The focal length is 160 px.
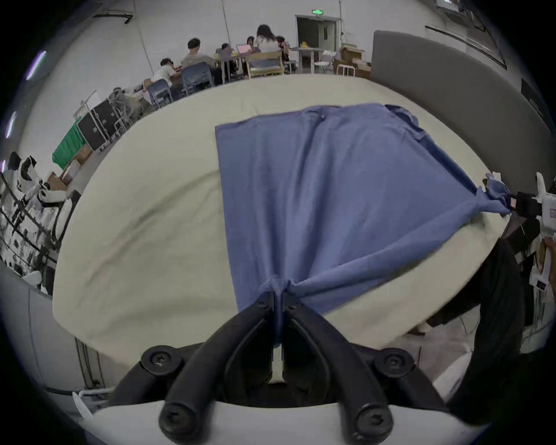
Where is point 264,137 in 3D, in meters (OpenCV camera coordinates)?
(-0.032, -0.200, 0.351)

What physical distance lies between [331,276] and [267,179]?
0.193 metres

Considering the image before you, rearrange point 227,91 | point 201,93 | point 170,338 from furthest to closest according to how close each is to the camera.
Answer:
point 201,93
point 227,91
point 170,338

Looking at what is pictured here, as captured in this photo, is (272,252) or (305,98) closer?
(272,252)

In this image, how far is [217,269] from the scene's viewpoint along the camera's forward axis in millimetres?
203

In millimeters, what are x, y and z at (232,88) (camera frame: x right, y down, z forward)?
(-268, -800, 741)

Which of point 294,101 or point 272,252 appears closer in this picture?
point 272,252

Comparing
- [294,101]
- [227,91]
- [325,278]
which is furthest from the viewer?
[227,91]

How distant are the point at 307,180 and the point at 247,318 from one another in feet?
0.743

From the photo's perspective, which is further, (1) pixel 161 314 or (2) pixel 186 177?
(2) pixel 186 177

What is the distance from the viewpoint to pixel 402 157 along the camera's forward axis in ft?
0.945

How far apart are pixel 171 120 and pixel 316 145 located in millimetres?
708

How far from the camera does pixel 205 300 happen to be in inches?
7.19

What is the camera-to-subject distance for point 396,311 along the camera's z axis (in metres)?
0.156

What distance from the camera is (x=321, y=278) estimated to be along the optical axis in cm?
13.5

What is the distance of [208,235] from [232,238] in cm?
4.1

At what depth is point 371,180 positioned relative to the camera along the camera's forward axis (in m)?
0.256

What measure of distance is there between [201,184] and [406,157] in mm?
451

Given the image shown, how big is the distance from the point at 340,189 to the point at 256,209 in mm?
137

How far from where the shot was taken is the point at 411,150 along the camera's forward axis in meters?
0.302

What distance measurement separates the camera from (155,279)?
0.197m

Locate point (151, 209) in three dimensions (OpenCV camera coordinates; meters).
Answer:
(-0.254, -0.027, 0.266)

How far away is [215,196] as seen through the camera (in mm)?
265
